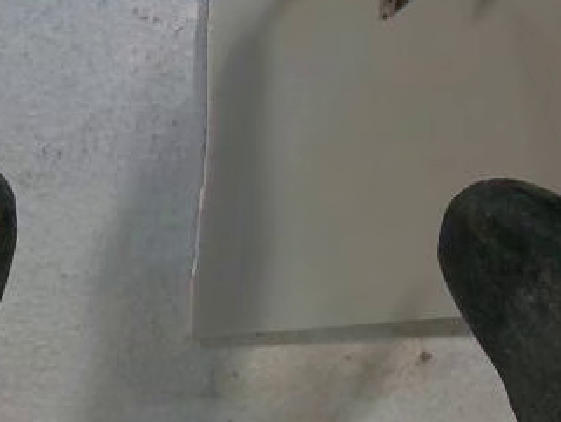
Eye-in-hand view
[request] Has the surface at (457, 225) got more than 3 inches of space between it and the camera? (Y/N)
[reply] Y
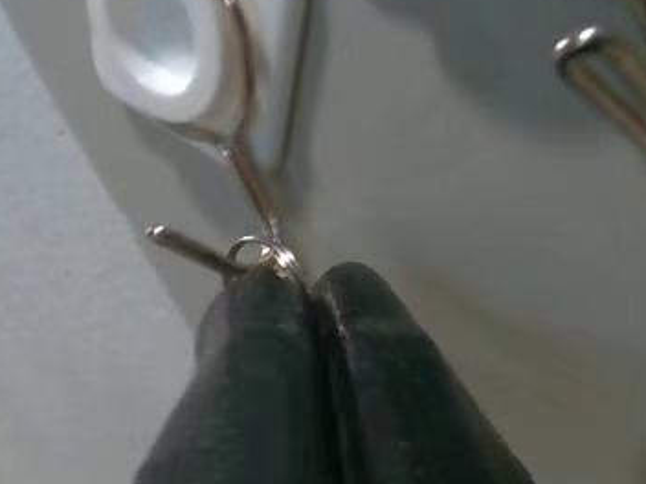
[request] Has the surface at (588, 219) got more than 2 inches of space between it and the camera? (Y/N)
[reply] Y
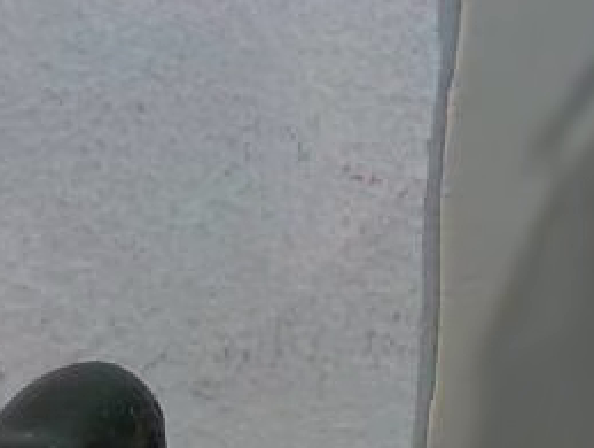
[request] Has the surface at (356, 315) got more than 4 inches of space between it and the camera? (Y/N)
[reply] Y
